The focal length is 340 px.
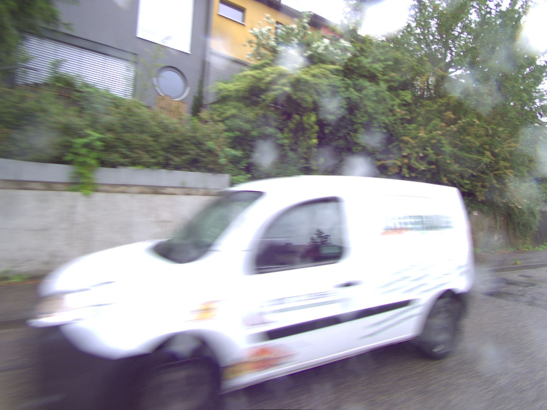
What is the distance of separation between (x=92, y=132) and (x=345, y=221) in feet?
17.7

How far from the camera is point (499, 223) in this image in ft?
41.6

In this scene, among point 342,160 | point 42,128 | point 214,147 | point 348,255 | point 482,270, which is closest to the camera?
point 348,255

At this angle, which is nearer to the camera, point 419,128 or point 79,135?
point 79,135

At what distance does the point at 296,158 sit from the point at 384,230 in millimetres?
5418

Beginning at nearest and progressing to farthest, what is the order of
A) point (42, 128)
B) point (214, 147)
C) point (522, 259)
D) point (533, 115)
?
point (42, 128), point (214, 147), point (522, 259), point (533, 115)

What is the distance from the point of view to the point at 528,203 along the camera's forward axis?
13.4 m

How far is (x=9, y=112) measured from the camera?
20.2 feet

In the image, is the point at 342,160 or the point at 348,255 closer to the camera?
the point at 348,255

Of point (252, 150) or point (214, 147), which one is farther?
point (252, 150)

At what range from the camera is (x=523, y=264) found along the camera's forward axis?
9.26 meters

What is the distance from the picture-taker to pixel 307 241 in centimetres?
263

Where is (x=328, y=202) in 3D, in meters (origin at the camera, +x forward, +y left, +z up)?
(2.85, -0.46, 0.02)

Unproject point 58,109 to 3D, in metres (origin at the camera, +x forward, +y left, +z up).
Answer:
(7.03, 4.44, 1.89)

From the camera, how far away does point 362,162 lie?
9.29 metres

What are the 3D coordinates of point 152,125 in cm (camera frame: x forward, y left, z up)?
(726, 258, 163)

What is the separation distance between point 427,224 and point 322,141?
6039 millimetres

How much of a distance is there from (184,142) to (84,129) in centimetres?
191

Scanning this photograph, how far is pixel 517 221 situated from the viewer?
13.1 meters

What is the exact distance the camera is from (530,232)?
44.8ft

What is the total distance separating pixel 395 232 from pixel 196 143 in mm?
5689

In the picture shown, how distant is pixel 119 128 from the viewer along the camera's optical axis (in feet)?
22.6

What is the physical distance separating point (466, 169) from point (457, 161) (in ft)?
1.31
